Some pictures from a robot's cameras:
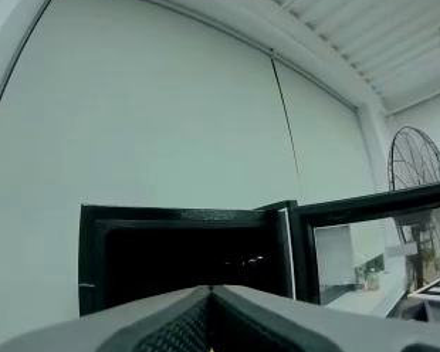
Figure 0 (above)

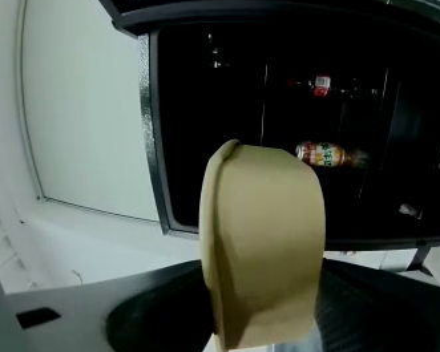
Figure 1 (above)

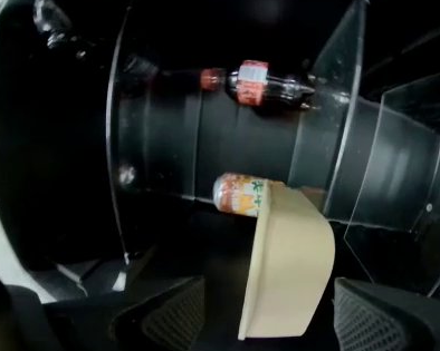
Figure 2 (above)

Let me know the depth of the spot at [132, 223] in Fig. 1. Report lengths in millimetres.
1226 millimetres
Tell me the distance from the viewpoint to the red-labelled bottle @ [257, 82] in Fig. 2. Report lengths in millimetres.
212 millimetres
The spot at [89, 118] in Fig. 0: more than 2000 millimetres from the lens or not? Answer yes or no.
no
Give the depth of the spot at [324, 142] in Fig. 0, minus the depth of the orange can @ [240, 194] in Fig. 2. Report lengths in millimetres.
1695 millimetres
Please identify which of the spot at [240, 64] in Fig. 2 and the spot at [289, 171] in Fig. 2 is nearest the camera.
the spot at [240, 64] in Fig. 2
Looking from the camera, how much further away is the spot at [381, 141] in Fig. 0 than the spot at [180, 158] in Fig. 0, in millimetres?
1572 millimetres
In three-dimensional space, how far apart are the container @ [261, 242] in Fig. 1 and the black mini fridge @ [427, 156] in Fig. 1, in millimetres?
769 millimetres
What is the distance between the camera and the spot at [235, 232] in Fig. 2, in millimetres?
287 millimetres
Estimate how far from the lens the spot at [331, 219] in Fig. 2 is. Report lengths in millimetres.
323 millimetres
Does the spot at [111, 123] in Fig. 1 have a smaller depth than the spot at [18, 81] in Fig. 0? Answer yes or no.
no
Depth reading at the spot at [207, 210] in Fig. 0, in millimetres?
371 millimetres
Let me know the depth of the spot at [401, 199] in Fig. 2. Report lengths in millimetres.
264 millimetres
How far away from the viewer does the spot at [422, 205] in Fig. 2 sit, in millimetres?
243 millimetres
